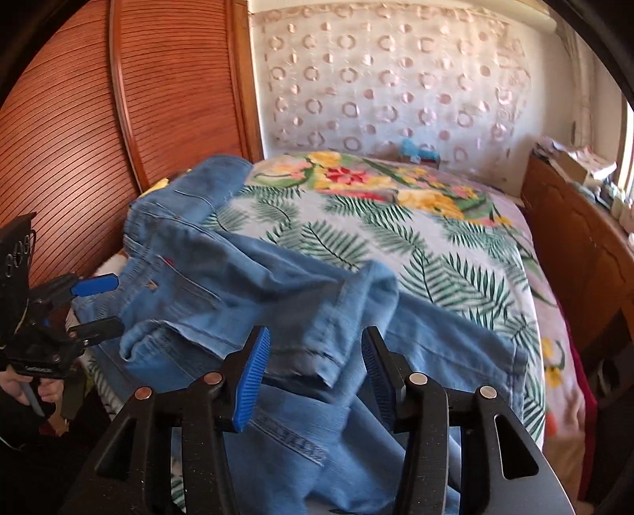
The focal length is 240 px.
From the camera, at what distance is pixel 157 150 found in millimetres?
767

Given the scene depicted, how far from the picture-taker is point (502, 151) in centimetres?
134.5

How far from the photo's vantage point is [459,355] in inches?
7.97

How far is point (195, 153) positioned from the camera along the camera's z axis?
961 millimetres

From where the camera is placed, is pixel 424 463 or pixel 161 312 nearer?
pixel 424 463

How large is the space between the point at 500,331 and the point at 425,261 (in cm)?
14.3

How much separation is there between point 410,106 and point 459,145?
1.605ft

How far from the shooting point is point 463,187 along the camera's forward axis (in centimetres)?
105.7

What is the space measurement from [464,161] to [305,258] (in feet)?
6.373

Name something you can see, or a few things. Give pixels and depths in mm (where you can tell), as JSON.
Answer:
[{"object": "bedspread", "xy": [396, 254], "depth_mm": 338}, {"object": "slatted wooden wardrobe", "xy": [99, 139]}, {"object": "folded leg hem", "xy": [317, 357]}]

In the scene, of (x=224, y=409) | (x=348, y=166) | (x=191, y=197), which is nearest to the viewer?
(x=224, y=409)

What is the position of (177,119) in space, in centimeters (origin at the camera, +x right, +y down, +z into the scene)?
(-58.7, -65.5, 79.8)

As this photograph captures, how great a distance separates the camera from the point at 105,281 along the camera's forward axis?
0.193 meters

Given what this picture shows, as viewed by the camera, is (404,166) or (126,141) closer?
(126,141)

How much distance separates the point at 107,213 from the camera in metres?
0.647

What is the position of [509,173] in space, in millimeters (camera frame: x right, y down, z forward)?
(1573, -797, 1422)

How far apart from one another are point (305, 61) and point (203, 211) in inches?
78.31

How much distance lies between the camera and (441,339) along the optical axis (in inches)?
8.53
